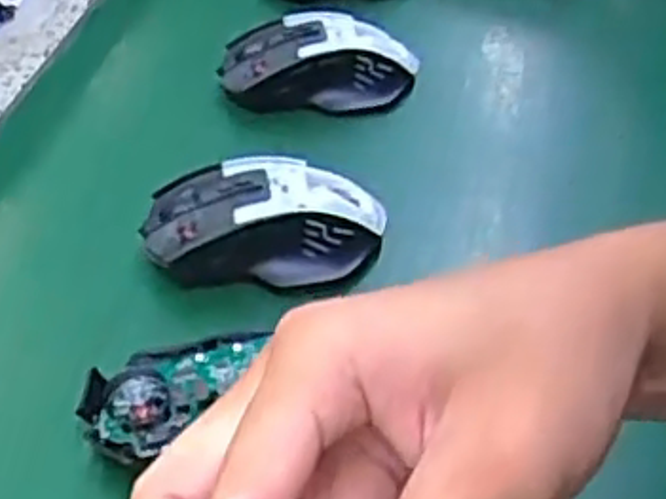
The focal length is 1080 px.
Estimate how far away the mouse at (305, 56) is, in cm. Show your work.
Edges: (217, 70), (419, 70)
Physical size ≈ 12.0 cm
Size in pixels = 419 − 217 = 202 px
Distance from the camera = focal length × physical size ÷ size in pixels = 1080 × 12.0 ÷ 202 = 64.2 cm
